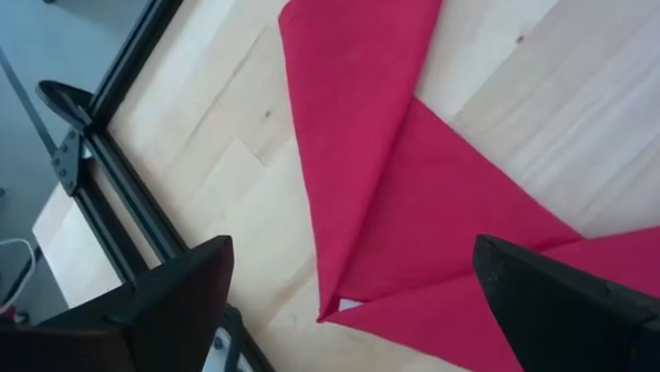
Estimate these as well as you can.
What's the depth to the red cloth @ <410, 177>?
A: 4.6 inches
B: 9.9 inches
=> B: 9.9 inches
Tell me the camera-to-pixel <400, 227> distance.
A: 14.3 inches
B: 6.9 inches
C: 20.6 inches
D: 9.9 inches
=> D: 9.9 inches
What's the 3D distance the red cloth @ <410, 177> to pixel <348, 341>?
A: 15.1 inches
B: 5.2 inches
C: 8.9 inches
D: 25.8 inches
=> B: 5.2 inches
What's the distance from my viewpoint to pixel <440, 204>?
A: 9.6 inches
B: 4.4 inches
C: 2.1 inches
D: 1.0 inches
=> A: 9.6 inches
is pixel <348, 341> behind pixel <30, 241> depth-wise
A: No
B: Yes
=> A: No
